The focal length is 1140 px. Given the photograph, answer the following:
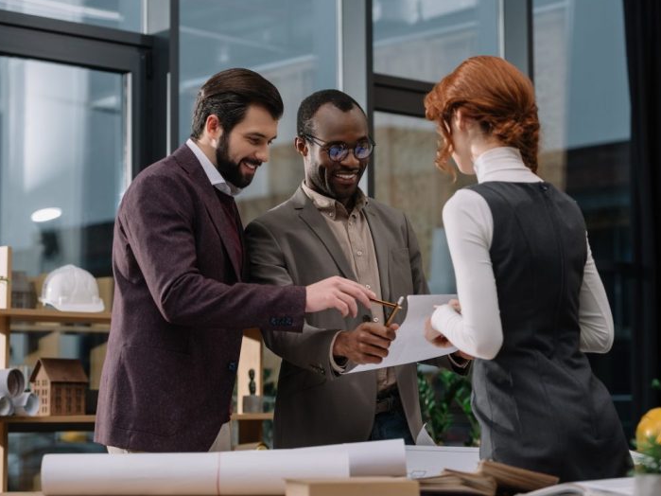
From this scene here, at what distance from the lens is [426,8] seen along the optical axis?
17.0 feet

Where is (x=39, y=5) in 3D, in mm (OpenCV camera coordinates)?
(-1041, -867, 4091)

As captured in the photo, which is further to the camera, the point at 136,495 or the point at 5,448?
the point at 5,448

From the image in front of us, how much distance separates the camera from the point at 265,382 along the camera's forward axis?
450 cm

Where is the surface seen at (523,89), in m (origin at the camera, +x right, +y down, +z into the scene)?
(0.32, -0.26, 1.87)

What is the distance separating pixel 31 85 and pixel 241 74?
1.96 m

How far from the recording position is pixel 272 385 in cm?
453

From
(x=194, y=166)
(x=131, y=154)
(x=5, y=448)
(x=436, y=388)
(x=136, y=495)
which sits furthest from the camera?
(x=436, y=388)

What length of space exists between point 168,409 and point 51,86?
92.6 inches

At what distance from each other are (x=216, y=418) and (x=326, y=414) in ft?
0.94

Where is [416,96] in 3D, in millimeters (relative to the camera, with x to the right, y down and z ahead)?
(376, -664, 4976)

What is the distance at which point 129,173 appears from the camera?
4.21 m

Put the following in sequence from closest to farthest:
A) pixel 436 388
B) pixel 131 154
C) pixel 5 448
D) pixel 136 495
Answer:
pixel 136 495 → pixel 5 448 → pixel 131 154 → pixel 436 388

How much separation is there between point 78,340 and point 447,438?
5.92 ft

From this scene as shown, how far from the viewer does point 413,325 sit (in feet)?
6.76

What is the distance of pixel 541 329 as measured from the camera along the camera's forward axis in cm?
175

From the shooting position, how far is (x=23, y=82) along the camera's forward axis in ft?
13.3

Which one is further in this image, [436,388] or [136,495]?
[436,388]

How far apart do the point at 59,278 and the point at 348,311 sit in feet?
6.52

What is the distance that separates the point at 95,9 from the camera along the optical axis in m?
4.23

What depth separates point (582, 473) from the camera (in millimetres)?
1709

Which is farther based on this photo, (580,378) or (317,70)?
(317,70)

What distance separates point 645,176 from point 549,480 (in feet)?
13.7
